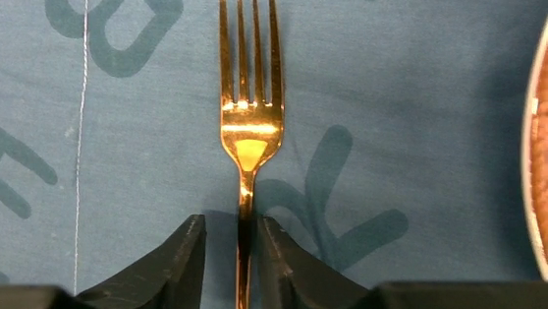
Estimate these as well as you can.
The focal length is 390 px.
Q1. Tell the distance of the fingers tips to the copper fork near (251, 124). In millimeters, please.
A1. 39 mm.

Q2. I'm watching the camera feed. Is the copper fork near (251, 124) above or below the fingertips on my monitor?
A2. Above.

